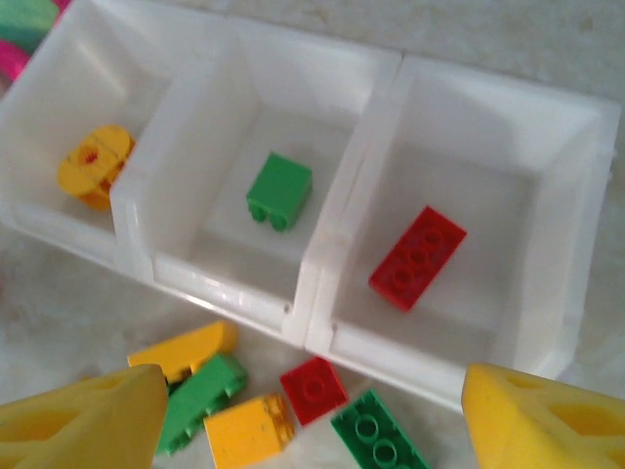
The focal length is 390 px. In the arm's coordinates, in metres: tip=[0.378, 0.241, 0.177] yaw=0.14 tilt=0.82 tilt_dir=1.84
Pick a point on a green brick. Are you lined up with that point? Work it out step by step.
Green brick: pixel (376, 440)
Going straight down, the gripper lands at: (347, 382)
Offset right in the image ~ 0.016 m
Offset up in the image ~ -0.031 m
Image right, in the arm's axes = (cos(yaw), sin(yaw)) = (cos(0.14), sin(0.14)) = (0.990, 0.140)
Image up, in the arm's axes = (-sin(yaw), cos(yaw)) = (-0.140, 0.990)
Move = offset right * image right + offset up * image up = 0.016 * (0.990, 0.140) + (-0.031) * (-0.140, 0.990) = (0.020, -0.028) m
Target = tip + move = (0.378, 0.241) + (0.020, -0.028) = (0.398, 0.213) m
Length of the move = sqrt(0.020**2 + (-0.028)**2) = 0.034 m
Lined up (within 0.02 m)? 0.034 >= 0.02, so no
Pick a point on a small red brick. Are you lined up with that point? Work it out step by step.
Small red brick: pixel (312, 389)
Going straight down, the gripper lands at: (347, 382)
Offset right in the image ~ -0.020 m
Offset up in the image ~ -0.003 m
Image right, in the arm's axes = (cos(yaw), sin(yaw)) = (cos(0.14), sin(0.14)) = (0.990, 0.140)
Image up, in the arm's axes = (-sin(yaw), cos(yaw)) = (-0.140, 0.990)
Move = offset right * image right + offset up * image up = -0.020 * (0.990, 0.140) + (-0.003) * (-0.140, 0.990) = (-0.019, -0.006) m
Target = tip + move = (0.378, 0.241) + (-0.019, -0.006) = (0.359, 0.235) m
Length of the move = sqrt((-0.019)**2 + (-0.006)**2) = 0.01992 m
Lined up (within 0.02 m)? 0.01992 < 0.02, so yes
